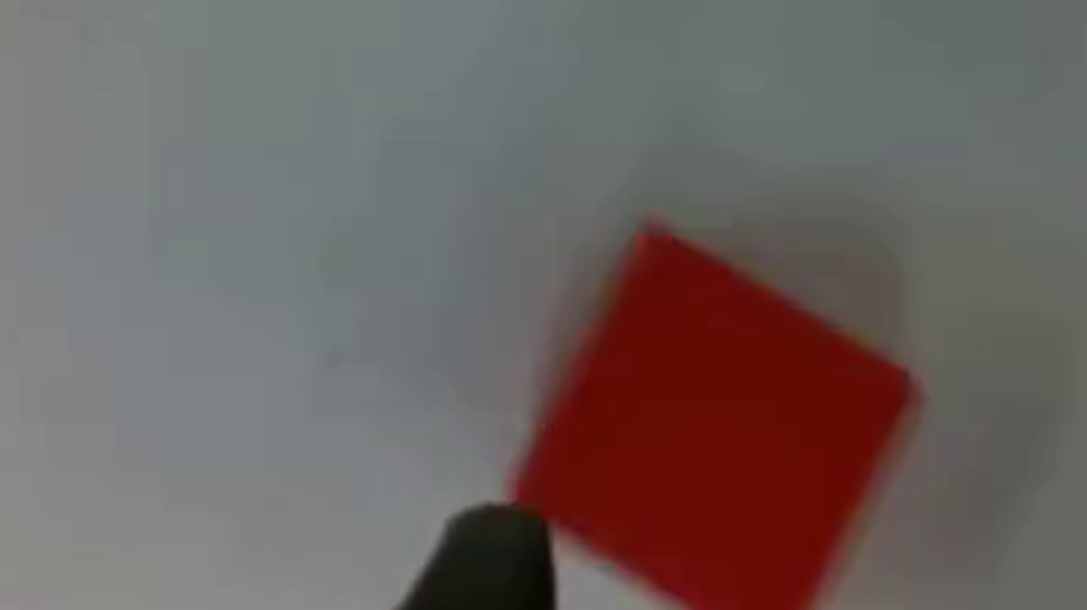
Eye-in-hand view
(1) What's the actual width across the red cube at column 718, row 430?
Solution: About 4.8 cm across.
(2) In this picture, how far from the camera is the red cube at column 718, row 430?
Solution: The depth is 27.6 cm.
